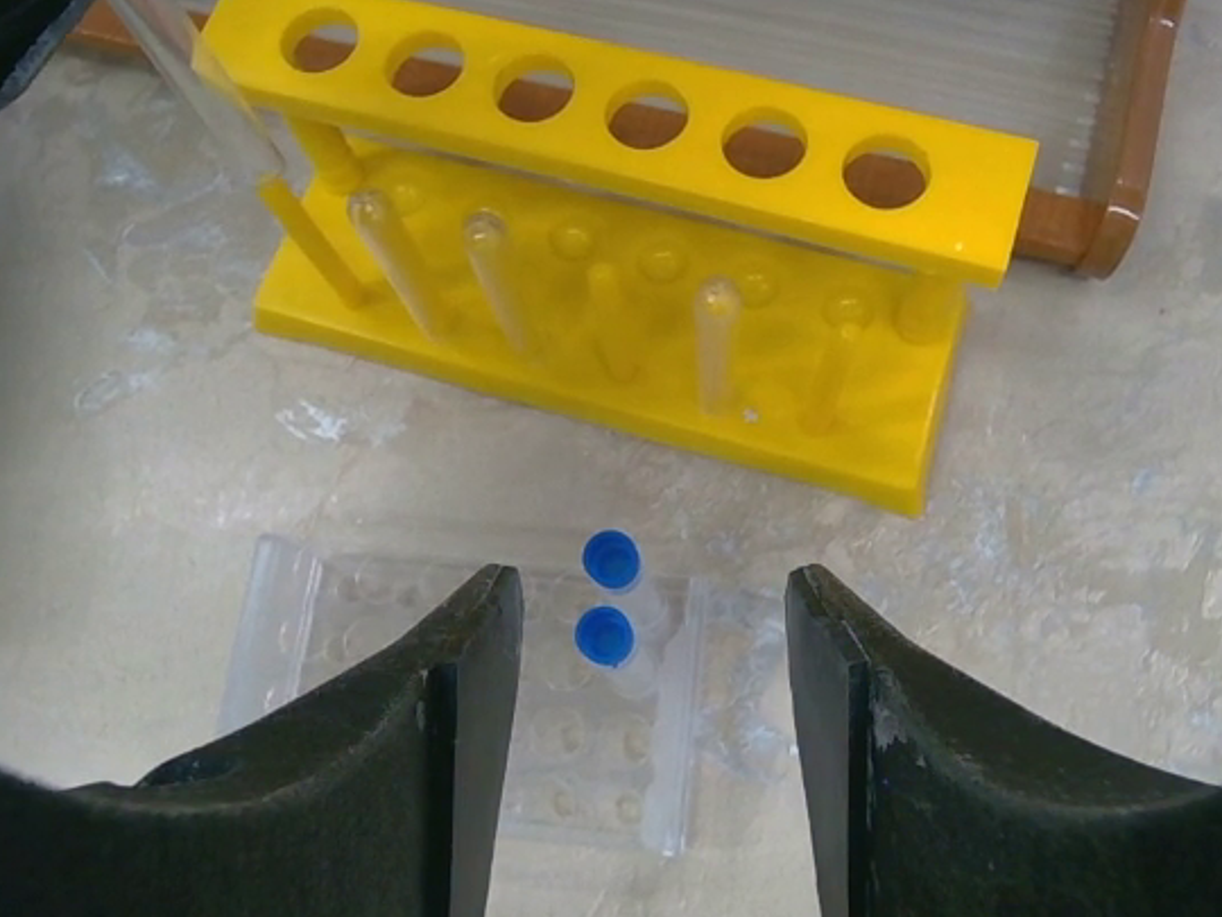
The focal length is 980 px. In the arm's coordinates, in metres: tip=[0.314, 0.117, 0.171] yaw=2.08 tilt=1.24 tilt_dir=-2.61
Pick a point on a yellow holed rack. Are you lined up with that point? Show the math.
Yellow holed rack: pixel (661, 243)
Going straight down, the gripper lands at: (698, 705)
Error right in the image ≈ -0.009 m
Error up in the image ≈ 0.150 m
Image right, in the arm's axes = (cos(yaw), sin(yaw)) = (cos(2.08), sin(2.08)) = (-0.487, 0.873)
Image up, in the arm's axes = (-sin(yaw), cos(yaw)) = (-0.873, -0.487)
Move = error right × image right + error up × image up = -0.009 × (-0.487, 0.873) + 0.150 × (-0.873, -0.487) = (-0.127, -0.081) m
Goal = tip + move = (0.314, 0.117) + (-0.127, -0.081) = (0.187, 0.036) m
Distance to move = √((-0.127)² + (-0.081)²) = 0.151 m
Lined up (within 0.02 m)? 0.151 ≥ 0.02, so no
